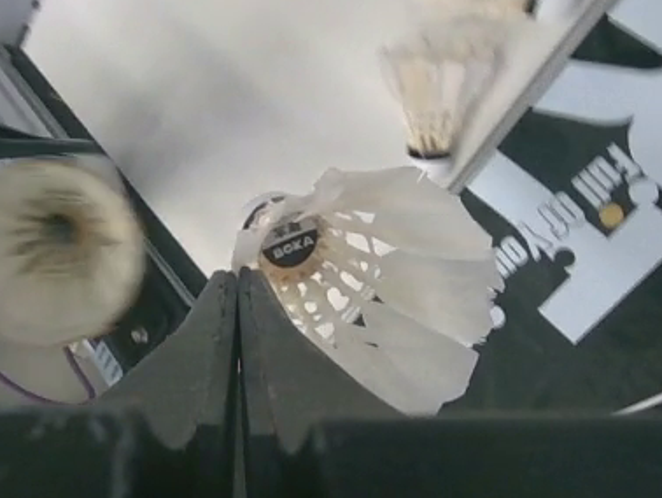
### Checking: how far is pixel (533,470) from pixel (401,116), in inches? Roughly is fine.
Just about 17 inches.

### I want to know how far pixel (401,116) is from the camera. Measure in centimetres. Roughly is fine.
Roughly 44 centimetres.

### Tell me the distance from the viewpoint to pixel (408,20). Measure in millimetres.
It's 435 millimetres away.

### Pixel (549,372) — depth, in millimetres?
Somewhere near 403 millimetres.

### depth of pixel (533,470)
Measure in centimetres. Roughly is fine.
Depth: 3 centimetres.

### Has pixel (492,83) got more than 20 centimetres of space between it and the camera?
Yes.

